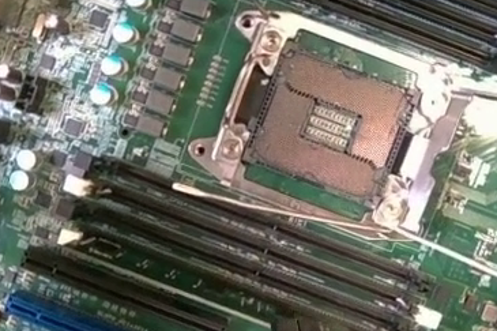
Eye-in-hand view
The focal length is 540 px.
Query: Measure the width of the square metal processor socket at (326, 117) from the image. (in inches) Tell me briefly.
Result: The square metal processor socket at (326, 117) measures 2.3 inches across.
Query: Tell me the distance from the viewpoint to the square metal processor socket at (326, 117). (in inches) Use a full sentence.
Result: The photo places the square metal processor socket at (326, 117) at a depth of 8.7 inches.
